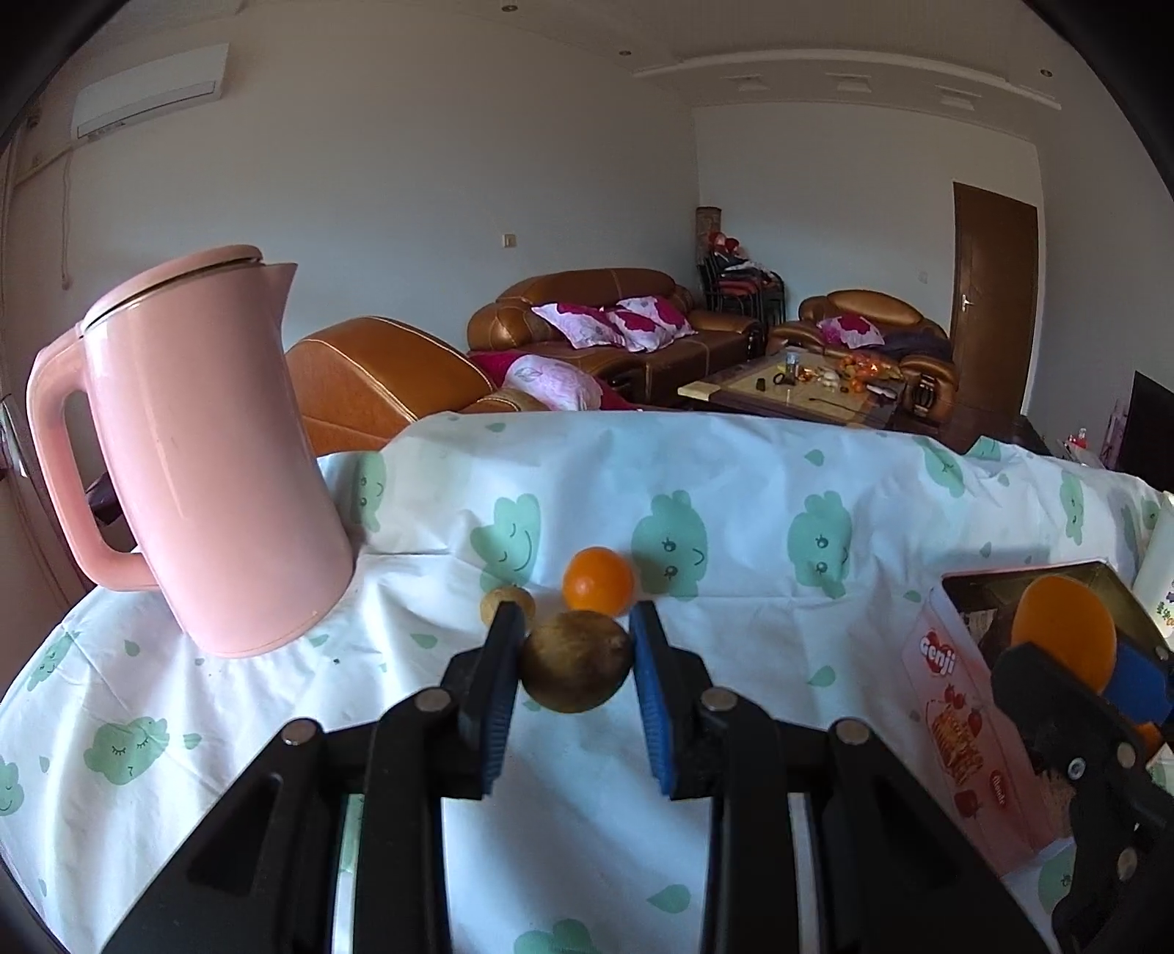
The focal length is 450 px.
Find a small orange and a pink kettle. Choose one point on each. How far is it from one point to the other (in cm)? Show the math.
Small orange: at (596, 581), depth ≈ 21.9 cm
Pink kettle: at (266, 558), depth ≈ 20.2 cm
Gap across the image ≈ 17.9 cm
Depth gap = 21.9 − 20.2 = 1.7 cm
Straight-line distance = √(gap across the image² + depth gap²) = √(17.9² + 1.7²) = 18.0 cm
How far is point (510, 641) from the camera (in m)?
0.10
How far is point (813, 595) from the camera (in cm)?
22.4
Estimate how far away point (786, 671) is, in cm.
18.5
